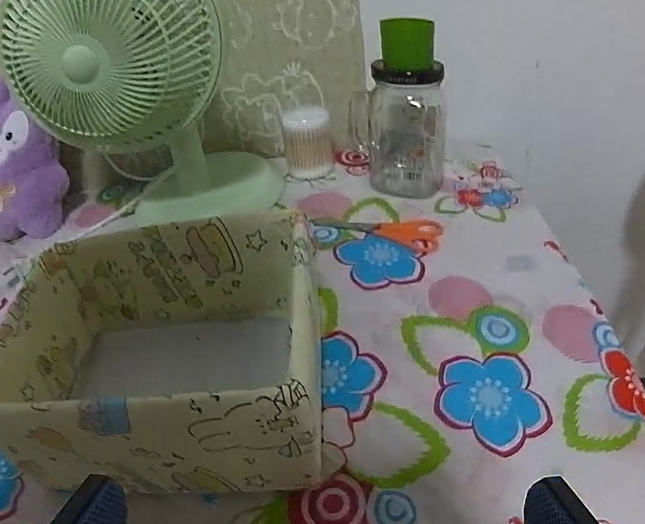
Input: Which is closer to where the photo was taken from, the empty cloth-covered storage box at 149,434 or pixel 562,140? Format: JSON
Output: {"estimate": "empty cloth-covered storage box at 149,434"}
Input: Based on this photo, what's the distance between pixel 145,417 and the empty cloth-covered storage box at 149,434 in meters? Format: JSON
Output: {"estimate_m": 0.013}
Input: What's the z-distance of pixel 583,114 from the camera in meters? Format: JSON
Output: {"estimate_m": 0.593}
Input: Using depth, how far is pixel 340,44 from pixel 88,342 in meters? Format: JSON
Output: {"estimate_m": 0.431}
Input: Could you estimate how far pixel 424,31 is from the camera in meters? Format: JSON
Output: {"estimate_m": 0.402}
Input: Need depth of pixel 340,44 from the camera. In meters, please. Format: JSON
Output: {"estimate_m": 0.539}
